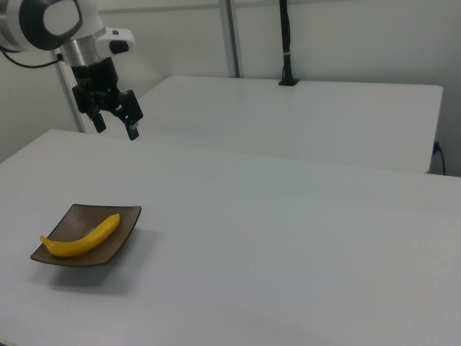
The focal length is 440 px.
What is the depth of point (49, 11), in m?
0.647
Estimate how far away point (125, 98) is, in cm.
80.8
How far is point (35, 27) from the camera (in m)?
0.641
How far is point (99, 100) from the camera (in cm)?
84.8
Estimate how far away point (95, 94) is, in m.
0.844
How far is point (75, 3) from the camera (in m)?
0.696
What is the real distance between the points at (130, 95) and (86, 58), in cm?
10.0
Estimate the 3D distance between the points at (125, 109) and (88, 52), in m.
0.119
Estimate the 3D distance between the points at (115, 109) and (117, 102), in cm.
1.7
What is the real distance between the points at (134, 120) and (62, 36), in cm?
20.6
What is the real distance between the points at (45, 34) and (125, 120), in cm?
22.8
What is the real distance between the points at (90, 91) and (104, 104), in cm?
4.0
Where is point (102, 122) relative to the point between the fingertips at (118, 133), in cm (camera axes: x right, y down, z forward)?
-3.7, -2.6, 1.5
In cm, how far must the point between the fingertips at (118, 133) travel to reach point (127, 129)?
5.5
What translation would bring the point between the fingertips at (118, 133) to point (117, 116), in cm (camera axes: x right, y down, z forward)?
1.5, -2.8, -6.3
